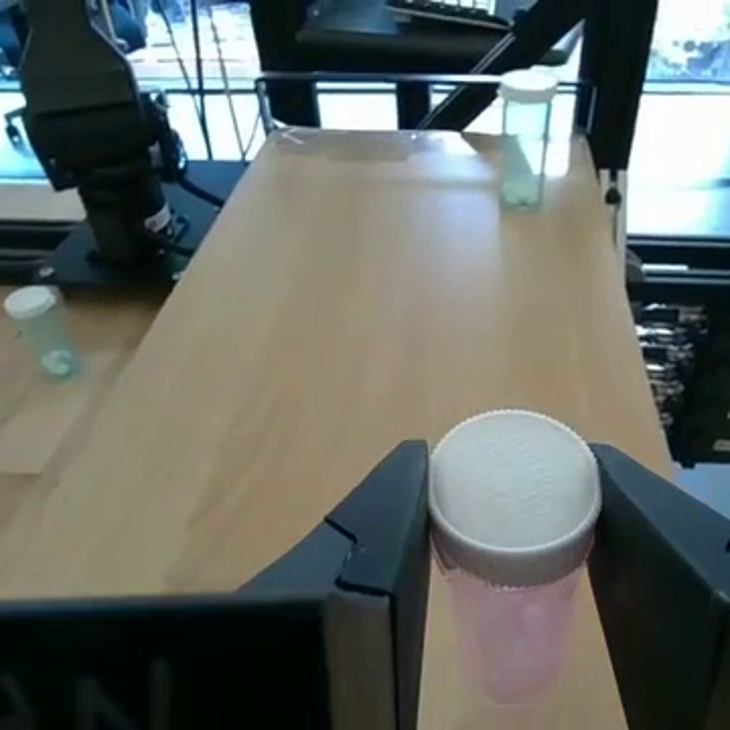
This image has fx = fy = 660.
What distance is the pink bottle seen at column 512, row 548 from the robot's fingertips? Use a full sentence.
Right now, the pink bottle seen at column 512, row 548 is 18 millimetres from the gripper tips.
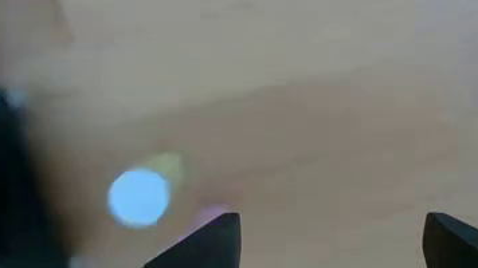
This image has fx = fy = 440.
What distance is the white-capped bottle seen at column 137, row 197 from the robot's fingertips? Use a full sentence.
Right now, the white-capped bottle seen at column 137, row 197 is 123 millimetres from the gripper tips.
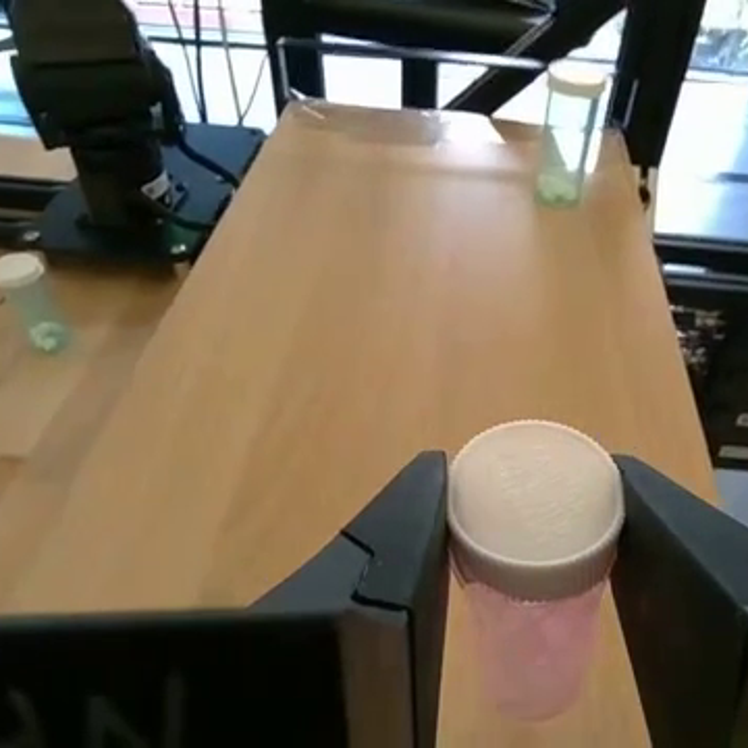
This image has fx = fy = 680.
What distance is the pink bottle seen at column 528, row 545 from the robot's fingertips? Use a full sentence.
Right now, the pink bottle seen at column 528, row 545 is 17 millimetres from the gripper tips.
